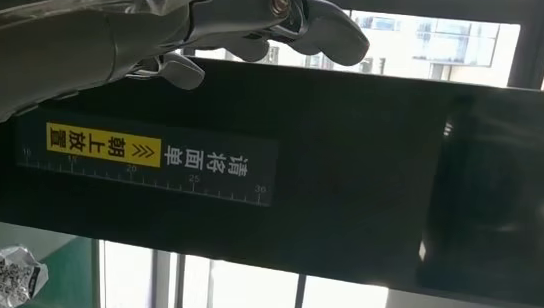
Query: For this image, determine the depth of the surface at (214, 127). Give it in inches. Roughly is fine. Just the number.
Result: 11
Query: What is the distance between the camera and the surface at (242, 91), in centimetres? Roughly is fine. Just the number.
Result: 28
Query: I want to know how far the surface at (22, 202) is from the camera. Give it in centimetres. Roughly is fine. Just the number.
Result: 32
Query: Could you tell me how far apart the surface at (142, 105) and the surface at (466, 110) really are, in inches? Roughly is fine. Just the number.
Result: 8
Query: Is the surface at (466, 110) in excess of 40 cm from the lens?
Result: No.
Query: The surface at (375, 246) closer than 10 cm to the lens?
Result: No.
